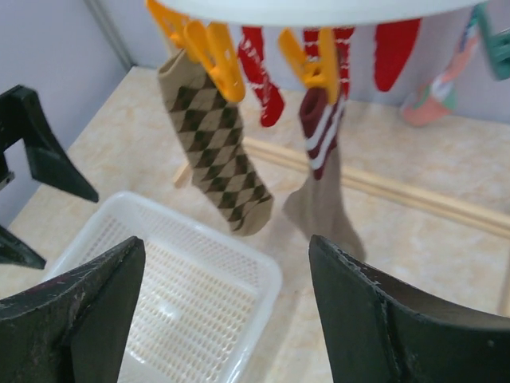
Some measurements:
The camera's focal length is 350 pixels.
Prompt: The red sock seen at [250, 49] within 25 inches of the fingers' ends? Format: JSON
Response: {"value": true}

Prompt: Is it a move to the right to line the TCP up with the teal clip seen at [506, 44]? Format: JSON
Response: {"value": true}

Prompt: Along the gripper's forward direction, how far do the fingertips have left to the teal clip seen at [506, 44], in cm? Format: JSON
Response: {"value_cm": 11.5}

